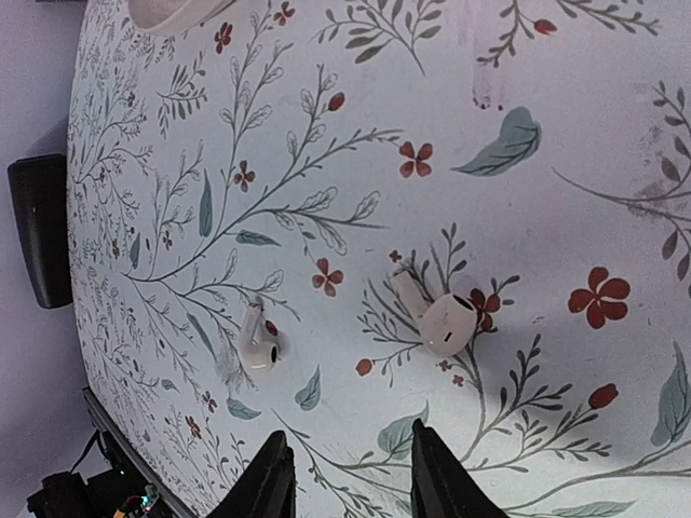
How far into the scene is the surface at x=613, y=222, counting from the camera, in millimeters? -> The depth is 78 mm.
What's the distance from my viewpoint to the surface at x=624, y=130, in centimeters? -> I'd estimate 7.3 cm.
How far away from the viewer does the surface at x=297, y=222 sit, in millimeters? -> Looks like 143 mm.
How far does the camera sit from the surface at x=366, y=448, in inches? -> That's 5.4 in.
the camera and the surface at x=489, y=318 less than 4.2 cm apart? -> no
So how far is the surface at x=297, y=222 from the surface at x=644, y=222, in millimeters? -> That's roughly 118 mm.
